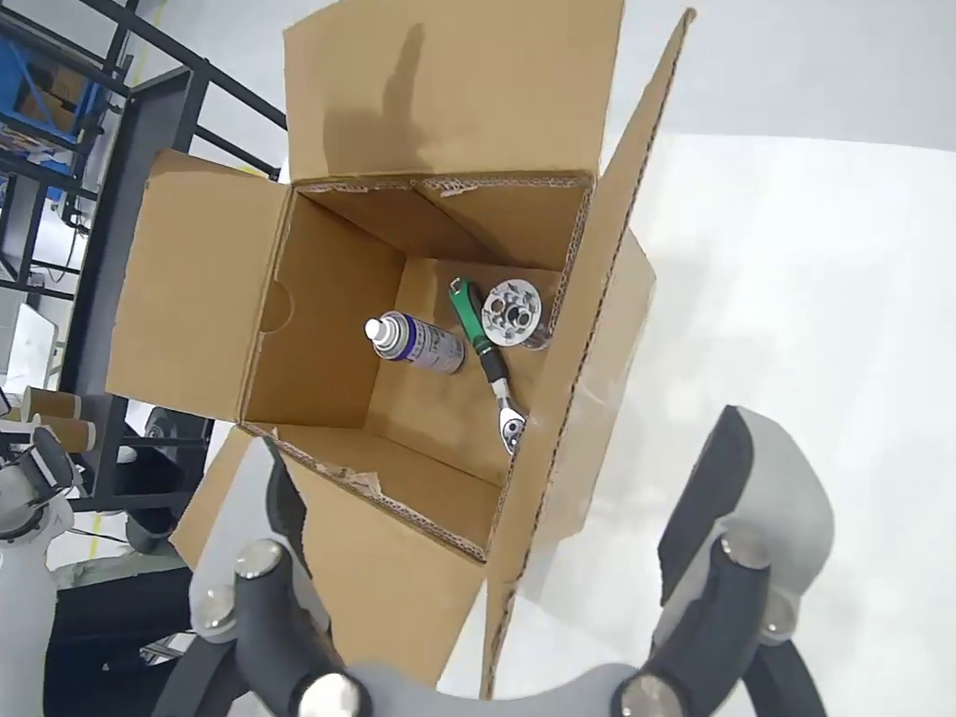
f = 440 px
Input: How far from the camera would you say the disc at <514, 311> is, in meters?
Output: 0.384 m
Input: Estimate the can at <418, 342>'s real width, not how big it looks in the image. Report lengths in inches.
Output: 1.6 in
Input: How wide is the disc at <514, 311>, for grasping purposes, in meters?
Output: 0.055 m
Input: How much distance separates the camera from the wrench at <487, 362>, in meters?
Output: 0.423 m
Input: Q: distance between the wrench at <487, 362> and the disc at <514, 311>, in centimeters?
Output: 6.3 cm
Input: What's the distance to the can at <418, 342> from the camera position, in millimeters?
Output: 396 mm
